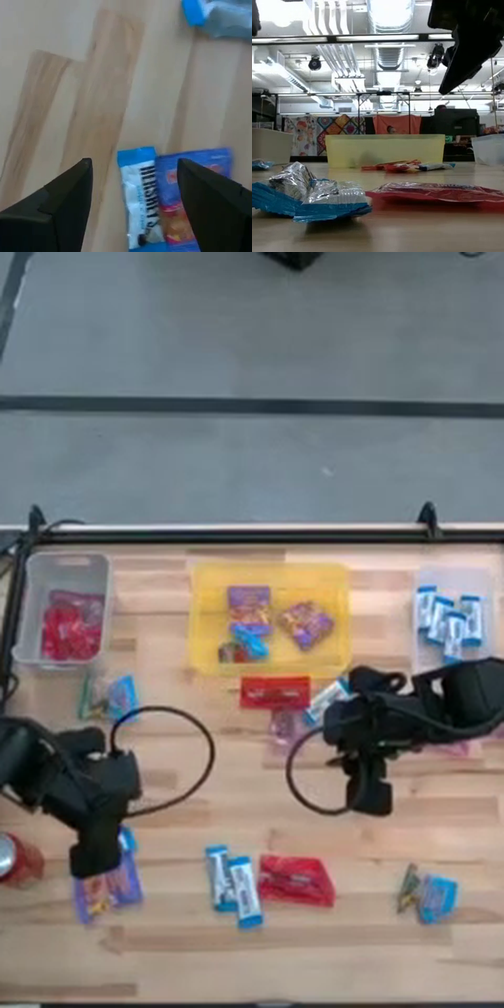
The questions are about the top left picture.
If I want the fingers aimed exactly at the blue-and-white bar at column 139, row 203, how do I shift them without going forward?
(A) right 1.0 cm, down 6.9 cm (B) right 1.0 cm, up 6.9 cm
A
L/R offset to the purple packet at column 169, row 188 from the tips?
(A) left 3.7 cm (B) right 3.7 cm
B
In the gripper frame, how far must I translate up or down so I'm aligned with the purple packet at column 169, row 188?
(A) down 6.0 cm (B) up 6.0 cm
A
